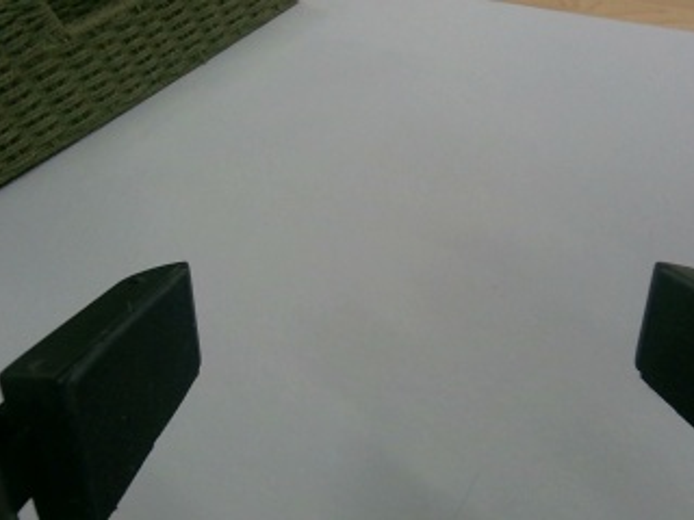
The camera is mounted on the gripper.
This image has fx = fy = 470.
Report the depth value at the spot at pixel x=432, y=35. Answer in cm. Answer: 40.5 centimetres
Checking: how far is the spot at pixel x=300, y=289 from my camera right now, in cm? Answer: 26.1 centimetres
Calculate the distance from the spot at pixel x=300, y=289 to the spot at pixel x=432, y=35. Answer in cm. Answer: 27.4 centimetres
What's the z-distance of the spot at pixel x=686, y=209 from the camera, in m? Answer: 0.238 metres
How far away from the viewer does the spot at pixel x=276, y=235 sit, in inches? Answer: 11.5 inches
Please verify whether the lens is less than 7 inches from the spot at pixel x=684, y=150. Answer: no
